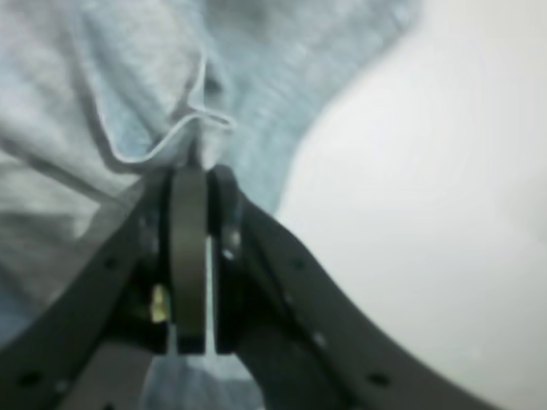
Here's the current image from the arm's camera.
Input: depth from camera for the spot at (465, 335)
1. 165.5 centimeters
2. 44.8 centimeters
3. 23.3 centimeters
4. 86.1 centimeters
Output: 3
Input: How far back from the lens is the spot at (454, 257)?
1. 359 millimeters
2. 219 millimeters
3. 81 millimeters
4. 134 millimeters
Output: 2
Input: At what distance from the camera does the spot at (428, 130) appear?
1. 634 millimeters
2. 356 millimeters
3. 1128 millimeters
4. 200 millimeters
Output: 4
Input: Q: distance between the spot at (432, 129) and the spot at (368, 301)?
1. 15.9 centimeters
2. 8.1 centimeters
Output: 2
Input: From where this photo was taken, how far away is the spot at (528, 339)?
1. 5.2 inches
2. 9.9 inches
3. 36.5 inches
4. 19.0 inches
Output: 2
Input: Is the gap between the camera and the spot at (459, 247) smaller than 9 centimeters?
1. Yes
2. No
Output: 2
